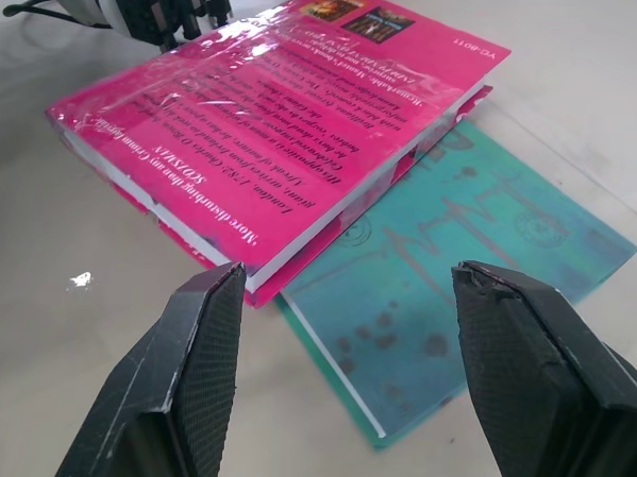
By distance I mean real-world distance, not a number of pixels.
Q1. How much distance lies between pixel [358, 12] and pixel [490, 401], point to point? Tell me briefly.
A1. distance from pixel [358, 12] to pixel [490, 401] is roughly 28.8 centimeters

Q2. Can you tell how far pixel [490, 401] is from the camera? Answer in a sentence.
A2. Seen from the camera, pixel [490, 401] lies at a depth of 7.9 centimeters.

Q3. What's the depth to pixel [346, 80]? Answer in a sentence.
A3. Relative to the camera, pixel [346, 80] sits at a depth of 24.4 centimeters.

Q4. How far back from the lens is pixel [429, 140]? Tell me briefly.
A4. The depth of pixel [429, 140] is 23.6 centimeters.

Q5. How far from the camera would you say pixel [147, 164] is? Tell me briefly.
A5. Pixel [147, 164] has a depth from the camera of 20.0 centimeters.

Q6. Please report the distance between the lens and pixel [368, 248]. Tell me briefly.
A6. Looking through the camera, pixel [368, 248] is about 20.6 centimeters away.

Q7. What depth does the camera see pixel [358, 12] at? Answer in a sentence.
A7. From the viewpoint of this photo, pixel [358, 12] is 29.5 centimeters away.

Q8. Could you tell me how far apart pixel [429, 140] and pixel [419, 123] really are? Answer in a sentence.
A8. Measured point to point, pixel [429, 140] and pixel [419, 123] are 1.8 centimeters apart.

